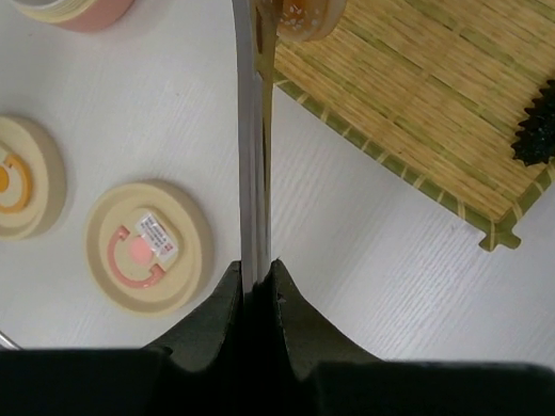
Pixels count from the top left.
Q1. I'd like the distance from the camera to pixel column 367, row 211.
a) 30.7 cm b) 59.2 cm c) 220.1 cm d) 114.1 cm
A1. a)

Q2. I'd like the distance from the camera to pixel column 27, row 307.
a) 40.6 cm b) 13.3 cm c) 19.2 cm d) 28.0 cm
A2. a)

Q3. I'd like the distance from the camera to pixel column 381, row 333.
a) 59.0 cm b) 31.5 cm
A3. b)

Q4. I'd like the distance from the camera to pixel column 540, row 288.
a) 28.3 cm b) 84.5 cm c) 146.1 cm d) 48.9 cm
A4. a)

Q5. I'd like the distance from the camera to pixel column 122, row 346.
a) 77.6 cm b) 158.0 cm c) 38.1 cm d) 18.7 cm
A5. c)

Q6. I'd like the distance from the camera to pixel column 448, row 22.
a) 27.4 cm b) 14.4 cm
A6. a)

